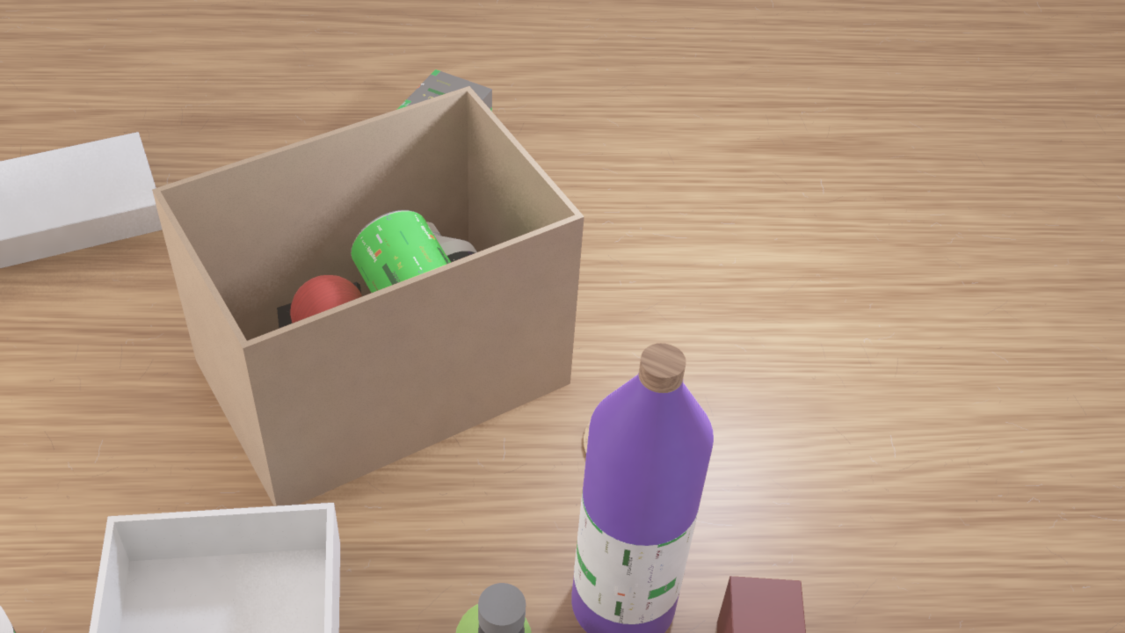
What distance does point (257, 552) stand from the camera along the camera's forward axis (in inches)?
41.94

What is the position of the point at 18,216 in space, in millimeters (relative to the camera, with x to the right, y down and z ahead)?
(-552, -101, 1276)

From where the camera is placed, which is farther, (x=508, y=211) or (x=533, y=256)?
(x=508, y=211)

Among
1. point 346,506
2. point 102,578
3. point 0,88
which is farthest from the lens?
point 0,88

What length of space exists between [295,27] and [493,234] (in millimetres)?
524

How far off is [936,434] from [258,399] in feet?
2.064

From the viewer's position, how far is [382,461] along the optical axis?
3.704 ft

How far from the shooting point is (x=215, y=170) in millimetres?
1066

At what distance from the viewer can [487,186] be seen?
119.8 centimetres

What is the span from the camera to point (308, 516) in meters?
1.034

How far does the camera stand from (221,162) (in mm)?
1403

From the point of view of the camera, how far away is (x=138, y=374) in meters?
1.194

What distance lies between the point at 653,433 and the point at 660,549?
0.120m

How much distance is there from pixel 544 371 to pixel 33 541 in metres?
0.466

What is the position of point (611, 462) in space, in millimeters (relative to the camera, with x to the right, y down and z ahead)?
(33, 100, 860)

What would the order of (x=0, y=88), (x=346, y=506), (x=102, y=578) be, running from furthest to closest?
(x=0, y=88) → (x=346, y=506) → (x=102, y=578)

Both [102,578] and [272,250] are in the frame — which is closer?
[102,578]

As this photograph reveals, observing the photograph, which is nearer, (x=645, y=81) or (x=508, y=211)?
(x=508, y=211)

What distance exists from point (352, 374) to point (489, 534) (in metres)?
0.192

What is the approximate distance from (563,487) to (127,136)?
2.084 ft

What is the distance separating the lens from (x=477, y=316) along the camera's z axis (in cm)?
106.2

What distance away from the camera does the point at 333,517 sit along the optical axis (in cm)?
102.3

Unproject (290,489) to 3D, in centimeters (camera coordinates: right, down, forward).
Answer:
(-23.4, 14.9, 108.3)
